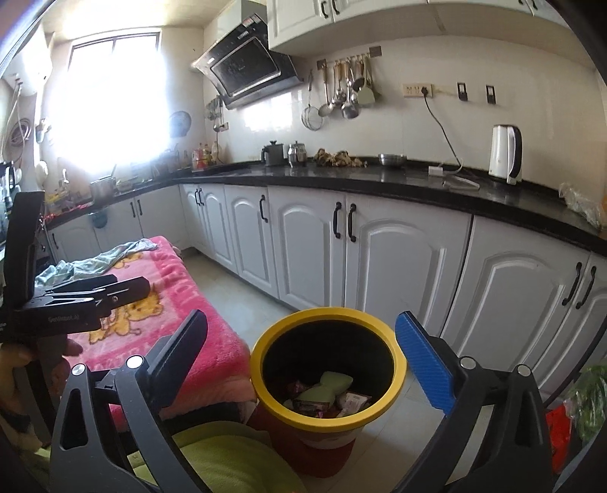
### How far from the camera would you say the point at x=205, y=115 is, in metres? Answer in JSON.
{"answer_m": 2.130}

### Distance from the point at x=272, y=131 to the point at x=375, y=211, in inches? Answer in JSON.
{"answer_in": 50.1}

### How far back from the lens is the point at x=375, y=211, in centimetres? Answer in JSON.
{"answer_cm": 65.3}

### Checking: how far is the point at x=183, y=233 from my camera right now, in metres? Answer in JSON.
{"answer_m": 1.876}

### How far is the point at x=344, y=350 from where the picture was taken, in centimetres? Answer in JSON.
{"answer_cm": 48.7}

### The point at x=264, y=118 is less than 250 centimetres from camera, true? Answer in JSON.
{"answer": true}

